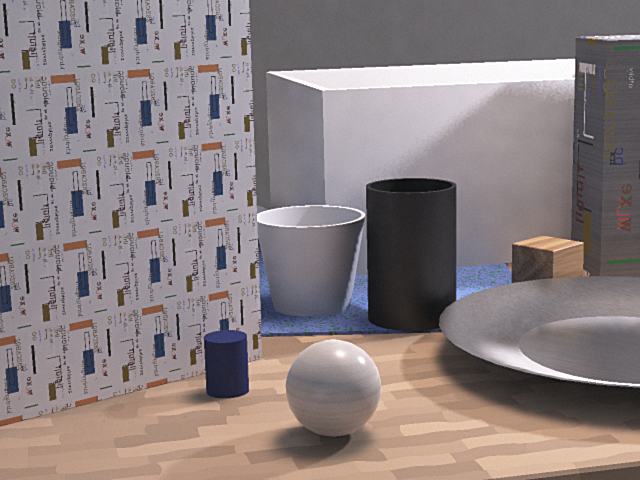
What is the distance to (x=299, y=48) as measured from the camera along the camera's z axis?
438.7cm

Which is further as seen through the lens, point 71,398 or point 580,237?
point 580,237

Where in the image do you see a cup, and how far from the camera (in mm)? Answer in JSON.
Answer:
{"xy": [310, 257], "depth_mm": 893}

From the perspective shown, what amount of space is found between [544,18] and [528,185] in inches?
128.23

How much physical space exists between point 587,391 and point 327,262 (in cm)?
24.5

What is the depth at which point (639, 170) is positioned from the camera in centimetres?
98.8

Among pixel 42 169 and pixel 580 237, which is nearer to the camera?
pixel 42 169

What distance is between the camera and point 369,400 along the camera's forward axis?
655mm

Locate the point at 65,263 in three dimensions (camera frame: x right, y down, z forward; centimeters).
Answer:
(-16.0, 1.5, 71.3)

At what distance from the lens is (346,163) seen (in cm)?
101.6

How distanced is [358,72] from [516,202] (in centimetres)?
28.5

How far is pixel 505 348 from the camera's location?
2.612 ft

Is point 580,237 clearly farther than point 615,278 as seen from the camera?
Yes

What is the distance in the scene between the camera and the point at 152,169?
0.740m

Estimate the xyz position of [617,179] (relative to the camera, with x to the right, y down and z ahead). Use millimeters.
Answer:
(258, -52, 986)

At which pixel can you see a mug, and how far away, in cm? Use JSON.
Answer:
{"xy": [411, 252], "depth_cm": 85.5}

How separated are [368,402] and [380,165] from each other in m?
0.404

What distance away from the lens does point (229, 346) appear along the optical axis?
0.735 meters

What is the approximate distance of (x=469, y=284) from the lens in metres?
0.999
